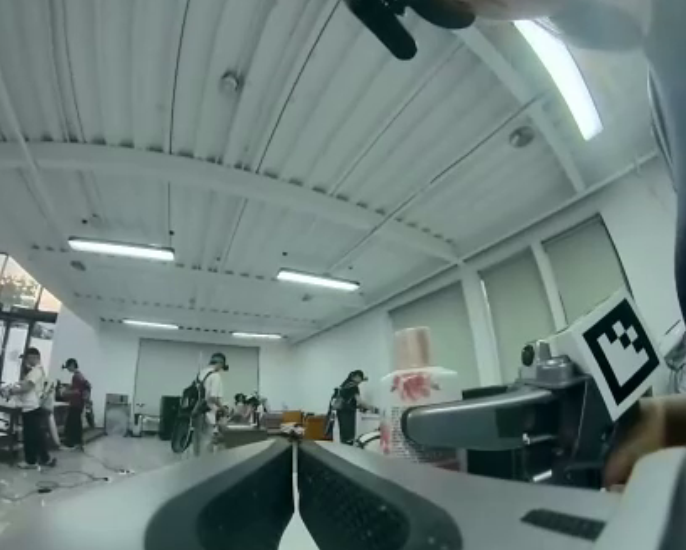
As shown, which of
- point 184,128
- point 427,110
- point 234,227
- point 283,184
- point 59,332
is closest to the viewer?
point 184,128

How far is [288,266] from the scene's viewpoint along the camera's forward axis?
363.8 cm

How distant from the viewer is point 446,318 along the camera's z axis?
3.77 metres

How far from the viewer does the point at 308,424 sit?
4.69 meters

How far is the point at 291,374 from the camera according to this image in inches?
209.92

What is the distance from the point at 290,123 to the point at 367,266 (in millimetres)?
2423

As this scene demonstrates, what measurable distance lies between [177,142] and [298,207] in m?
1.17

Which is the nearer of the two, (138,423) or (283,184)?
(283,184)

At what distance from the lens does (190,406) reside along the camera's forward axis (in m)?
2.32

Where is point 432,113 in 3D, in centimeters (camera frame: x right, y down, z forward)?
(71.0, -123.5, 183.2)

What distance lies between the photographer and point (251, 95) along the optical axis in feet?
5.00

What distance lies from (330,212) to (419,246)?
48.30 inches

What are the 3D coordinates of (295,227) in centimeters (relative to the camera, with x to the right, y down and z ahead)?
(-53.7, -54.9, 288.8)

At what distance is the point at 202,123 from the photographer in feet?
5.25

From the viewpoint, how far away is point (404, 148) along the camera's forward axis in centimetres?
212.1

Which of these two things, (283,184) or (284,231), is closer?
(283,184)

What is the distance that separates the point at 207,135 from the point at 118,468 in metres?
4.15

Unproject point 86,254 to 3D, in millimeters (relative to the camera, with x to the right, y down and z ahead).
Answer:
(-3433, -432, 2435)

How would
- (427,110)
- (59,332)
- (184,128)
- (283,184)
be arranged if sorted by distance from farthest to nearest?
1. (59,332)
2. (283,184)
3. (427,110)
4. (184,128)

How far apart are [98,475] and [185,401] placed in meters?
1.60

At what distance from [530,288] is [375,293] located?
2.51 metres

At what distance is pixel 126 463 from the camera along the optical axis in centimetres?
220.2

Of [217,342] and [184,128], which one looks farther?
[217,342]
